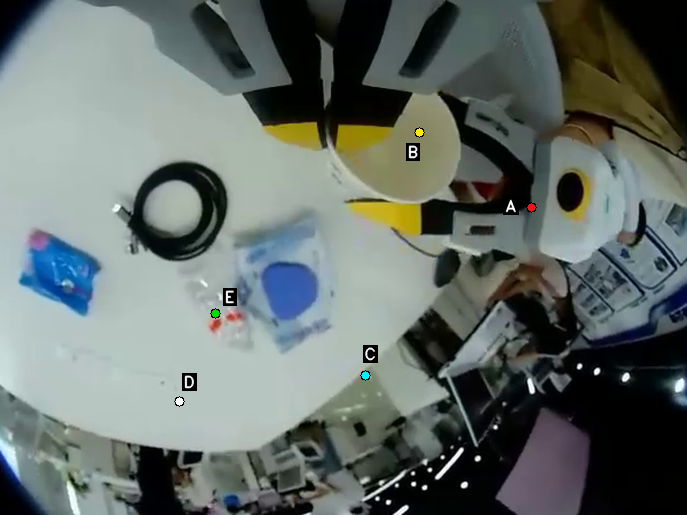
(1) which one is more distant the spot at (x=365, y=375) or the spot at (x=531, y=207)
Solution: the spot at (x=365, y=375)
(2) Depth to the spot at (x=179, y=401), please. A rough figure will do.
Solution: 380 millimetres
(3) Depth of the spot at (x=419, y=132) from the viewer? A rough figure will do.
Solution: 117 millimetres
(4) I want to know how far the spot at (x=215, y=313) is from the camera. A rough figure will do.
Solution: 244 millimetres
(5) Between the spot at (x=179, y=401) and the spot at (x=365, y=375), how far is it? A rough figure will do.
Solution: 2767 millimetres
